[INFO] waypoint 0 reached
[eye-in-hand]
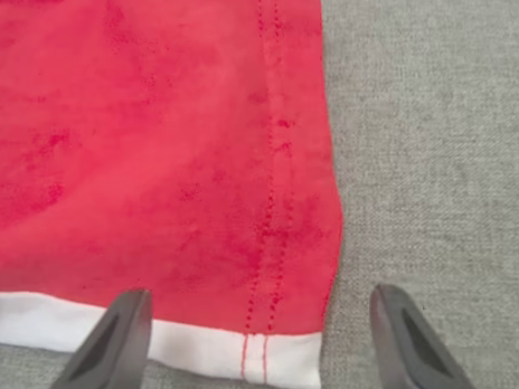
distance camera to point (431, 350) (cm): 9
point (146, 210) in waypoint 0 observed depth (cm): 14
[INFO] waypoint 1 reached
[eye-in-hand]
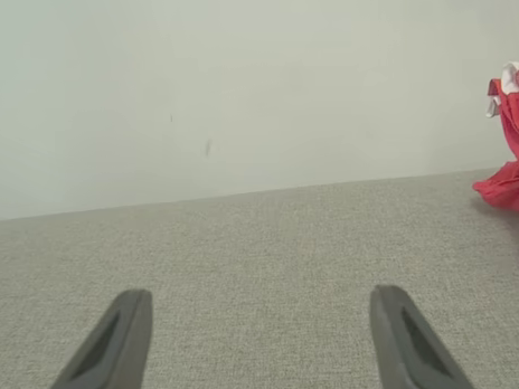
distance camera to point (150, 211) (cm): 47
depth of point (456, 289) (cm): 29
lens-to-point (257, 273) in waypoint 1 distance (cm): 34
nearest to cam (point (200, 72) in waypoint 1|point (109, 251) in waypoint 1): point (109, 251) in waypoint 1
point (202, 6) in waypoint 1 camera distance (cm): 61
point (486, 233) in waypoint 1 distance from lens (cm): 35
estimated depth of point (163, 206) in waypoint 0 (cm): 14
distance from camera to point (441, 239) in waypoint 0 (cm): 13
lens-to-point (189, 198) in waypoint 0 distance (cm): 14
